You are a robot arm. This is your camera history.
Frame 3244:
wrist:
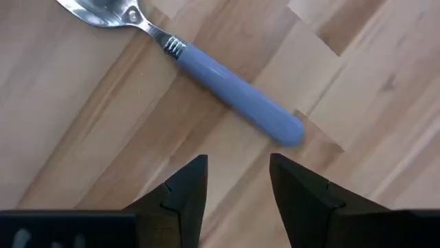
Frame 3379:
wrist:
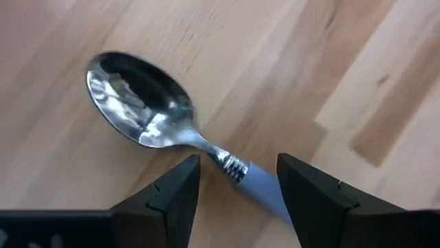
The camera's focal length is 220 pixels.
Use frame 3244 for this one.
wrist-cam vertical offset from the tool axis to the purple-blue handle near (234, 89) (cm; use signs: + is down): -3.2
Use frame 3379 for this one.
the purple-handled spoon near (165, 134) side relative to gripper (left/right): left
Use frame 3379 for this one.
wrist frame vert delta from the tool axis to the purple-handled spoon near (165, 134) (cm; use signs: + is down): -1.6
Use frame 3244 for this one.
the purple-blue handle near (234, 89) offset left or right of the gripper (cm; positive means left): 0.3
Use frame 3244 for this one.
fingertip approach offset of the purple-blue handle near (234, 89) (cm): 2.7
